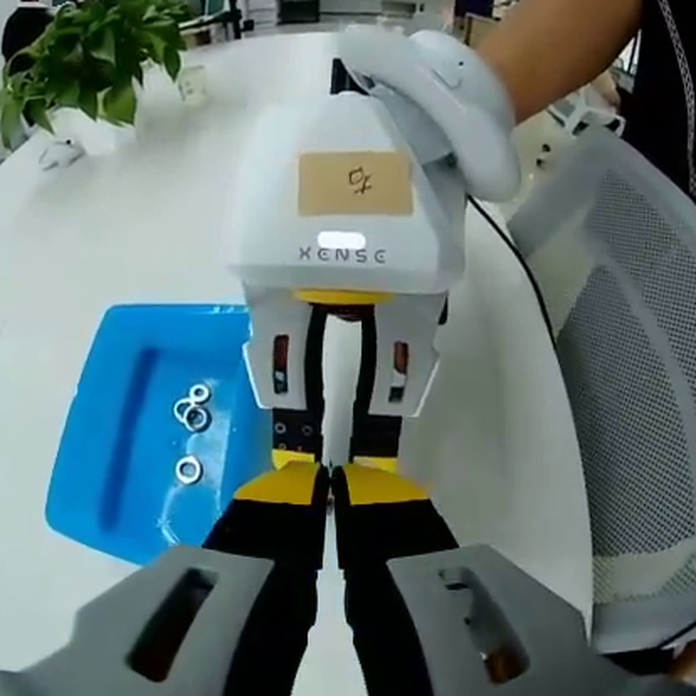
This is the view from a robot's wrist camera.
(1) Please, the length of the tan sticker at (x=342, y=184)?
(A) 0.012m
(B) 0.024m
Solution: B
